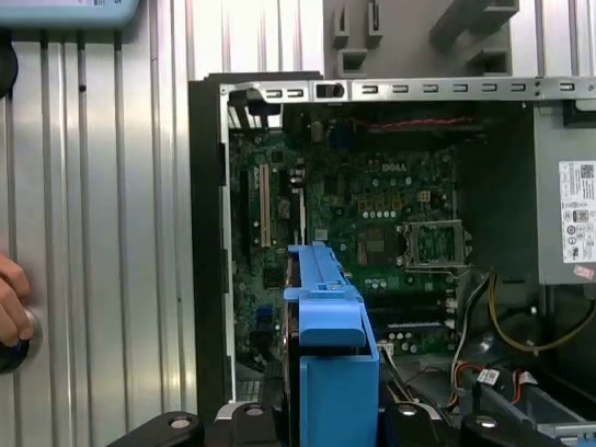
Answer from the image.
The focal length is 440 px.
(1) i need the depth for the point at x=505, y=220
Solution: 37.8 cm or so.
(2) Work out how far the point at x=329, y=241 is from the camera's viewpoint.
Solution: That's 46.4 cm.
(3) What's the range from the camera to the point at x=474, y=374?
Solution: Estimated at 43.4 cm.
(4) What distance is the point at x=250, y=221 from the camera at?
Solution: The point at x=250, y=221 sits about 45.6 cm away.
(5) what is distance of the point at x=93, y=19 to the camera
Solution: Estimated at 43.8 cm.
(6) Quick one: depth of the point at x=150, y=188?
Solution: I'd estimate 47.6 cm.
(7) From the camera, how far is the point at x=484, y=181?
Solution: Its depth is about 41.4 cm.
